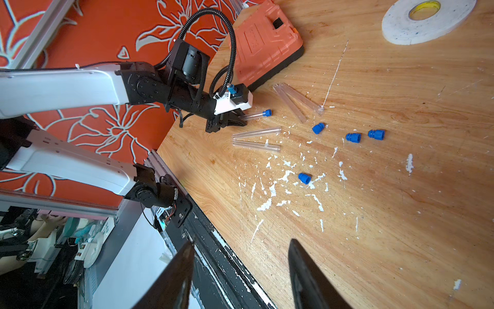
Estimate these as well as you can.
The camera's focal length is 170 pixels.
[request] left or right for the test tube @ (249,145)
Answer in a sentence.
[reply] Compared with the jaws, the test tube @ (249,145) is off to the right.
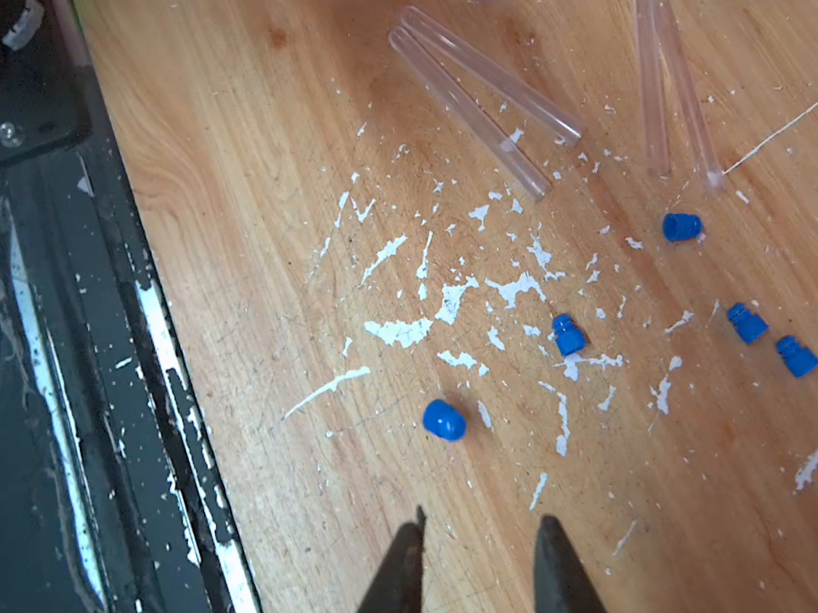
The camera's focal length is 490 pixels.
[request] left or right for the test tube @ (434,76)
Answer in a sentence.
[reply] Compared with the jaws, the test tube @ (434,76) is off to the left.
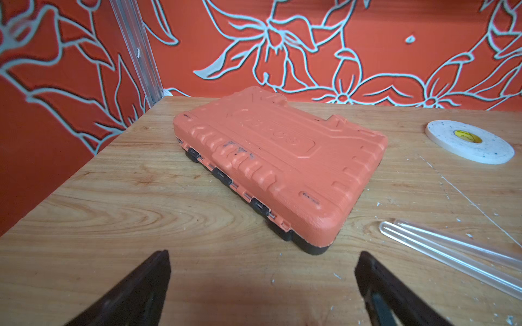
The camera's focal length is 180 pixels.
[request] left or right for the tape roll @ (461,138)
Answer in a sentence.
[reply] Compared with the jaws, the tape roll @ (461,138) is off to the right.
